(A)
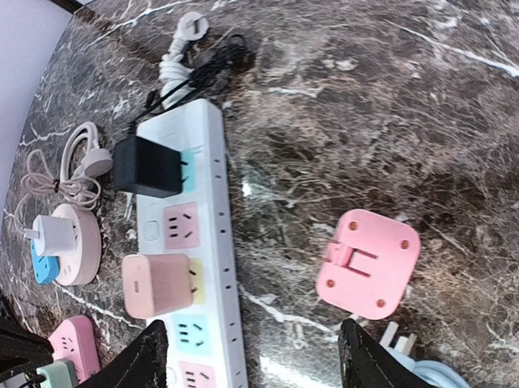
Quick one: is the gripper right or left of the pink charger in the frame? Left.
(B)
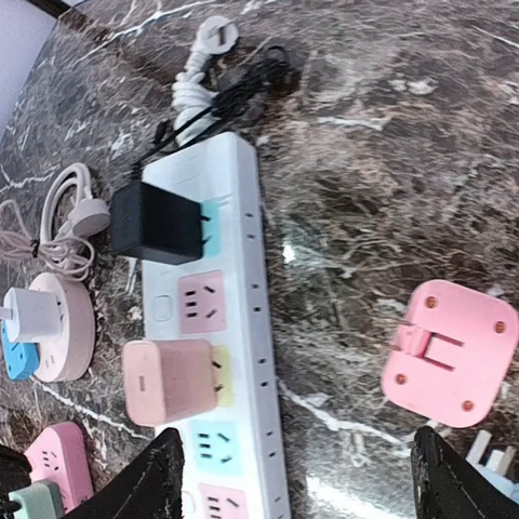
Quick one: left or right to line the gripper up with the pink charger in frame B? Right.
